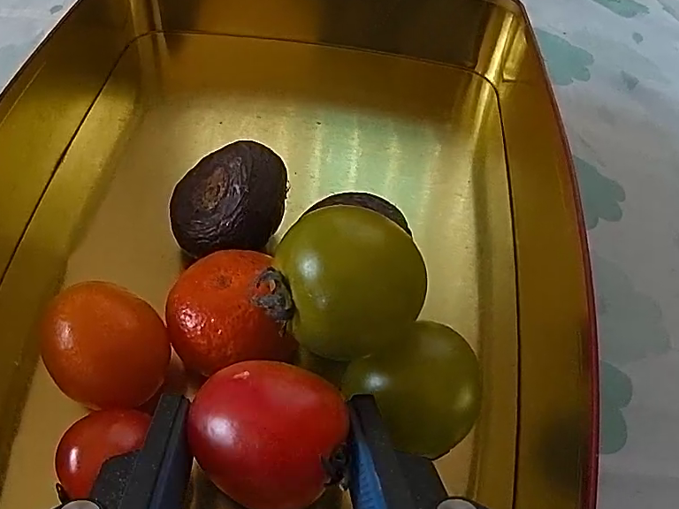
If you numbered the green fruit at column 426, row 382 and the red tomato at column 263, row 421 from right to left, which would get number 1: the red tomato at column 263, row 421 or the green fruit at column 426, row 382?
the green fruit
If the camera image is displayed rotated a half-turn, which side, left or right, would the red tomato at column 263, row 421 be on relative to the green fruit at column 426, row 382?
right
